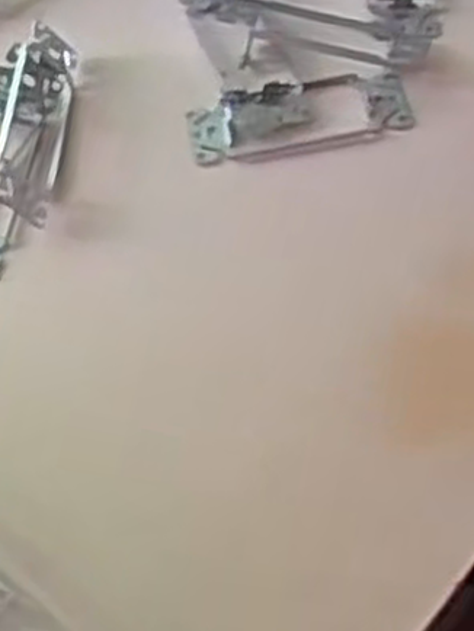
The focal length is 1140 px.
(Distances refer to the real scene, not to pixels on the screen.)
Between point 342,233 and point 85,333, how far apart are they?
0.126 m

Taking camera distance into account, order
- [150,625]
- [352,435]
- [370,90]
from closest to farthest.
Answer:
[150,625], [352,435], [370,90]

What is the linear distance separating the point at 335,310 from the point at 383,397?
0.146 ft

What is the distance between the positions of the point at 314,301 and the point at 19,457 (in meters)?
0.147

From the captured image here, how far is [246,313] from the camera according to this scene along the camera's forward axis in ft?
1.692

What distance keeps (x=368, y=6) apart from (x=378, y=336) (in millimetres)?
173

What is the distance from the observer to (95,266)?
20.41 inches

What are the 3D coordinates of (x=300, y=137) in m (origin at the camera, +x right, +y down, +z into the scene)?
(0.030, -0.084, 0.535)

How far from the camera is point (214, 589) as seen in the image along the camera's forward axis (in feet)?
1.521

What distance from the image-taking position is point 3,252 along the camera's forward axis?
516mm

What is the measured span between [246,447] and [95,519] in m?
0.071

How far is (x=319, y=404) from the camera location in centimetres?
50.0

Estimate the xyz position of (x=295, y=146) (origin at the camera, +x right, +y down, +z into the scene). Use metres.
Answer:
(0.028, -0.080, 0.535)

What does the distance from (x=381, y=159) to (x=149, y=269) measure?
12.1 cm

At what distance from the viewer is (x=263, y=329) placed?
513 millimetres

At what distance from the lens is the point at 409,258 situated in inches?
20.57

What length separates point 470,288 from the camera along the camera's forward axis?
51.6cm

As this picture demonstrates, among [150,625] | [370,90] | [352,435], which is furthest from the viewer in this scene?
[370,90]

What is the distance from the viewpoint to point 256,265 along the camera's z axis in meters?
0.523

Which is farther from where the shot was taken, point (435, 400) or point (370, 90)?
point (370, 90)

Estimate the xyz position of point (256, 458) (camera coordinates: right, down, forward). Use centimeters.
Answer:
(0.8, 6.0, 49.2)

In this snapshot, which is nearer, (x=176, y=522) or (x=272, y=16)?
(x=176, y=522)
